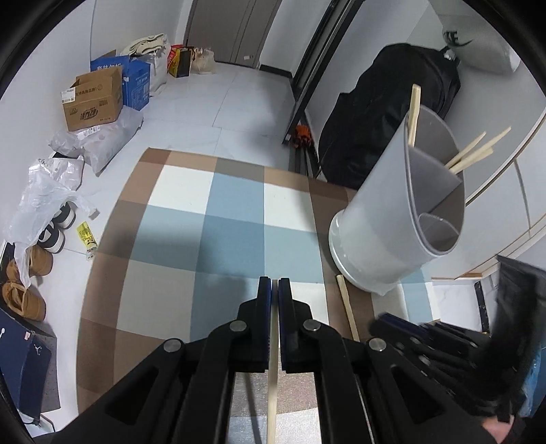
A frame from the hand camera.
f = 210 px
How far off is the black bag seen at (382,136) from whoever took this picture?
About 14.4 inches.

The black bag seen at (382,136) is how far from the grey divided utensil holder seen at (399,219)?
I get 12.3 inches.

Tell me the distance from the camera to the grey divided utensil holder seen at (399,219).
5.5 inches or so.

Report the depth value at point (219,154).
I'd say 34.9 inches.

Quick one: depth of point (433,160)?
About 5.6 inches.

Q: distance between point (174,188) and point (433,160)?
I'd say 10.3 inches.

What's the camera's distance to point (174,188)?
Depth: 8.4 inches.

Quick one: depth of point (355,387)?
I'd say 1.7 inches.

